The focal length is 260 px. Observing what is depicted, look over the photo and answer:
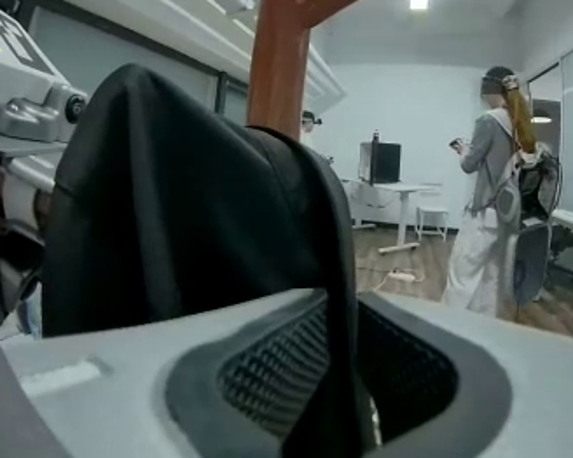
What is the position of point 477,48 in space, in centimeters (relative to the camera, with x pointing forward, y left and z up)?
(262.6, -281.8, 260.7)

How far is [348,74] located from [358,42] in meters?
0.569

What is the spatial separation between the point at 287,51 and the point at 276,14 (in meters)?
0.024

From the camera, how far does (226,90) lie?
7.755 feet

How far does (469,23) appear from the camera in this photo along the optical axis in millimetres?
2552

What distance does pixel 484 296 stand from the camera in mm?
1233

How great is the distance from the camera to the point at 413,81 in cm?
317.1

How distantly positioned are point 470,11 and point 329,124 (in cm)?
297.3

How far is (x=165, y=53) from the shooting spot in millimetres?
1716

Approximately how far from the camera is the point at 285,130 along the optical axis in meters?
0.139

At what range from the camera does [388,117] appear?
3.451m

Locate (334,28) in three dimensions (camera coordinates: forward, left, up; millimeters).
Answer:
(3442, -687, 3249)

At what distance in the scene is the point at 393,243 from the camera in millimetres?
3249

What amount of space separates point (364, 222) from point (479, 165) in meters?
2.718

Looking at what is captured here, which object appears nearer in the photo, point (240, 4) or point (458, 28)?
point (240, 4)

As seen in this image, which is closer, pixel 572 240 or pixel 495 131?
pixel 495 131

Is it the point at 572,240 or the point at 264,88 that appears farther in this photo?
the point at 572,240

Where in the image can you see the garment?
[194, 212]
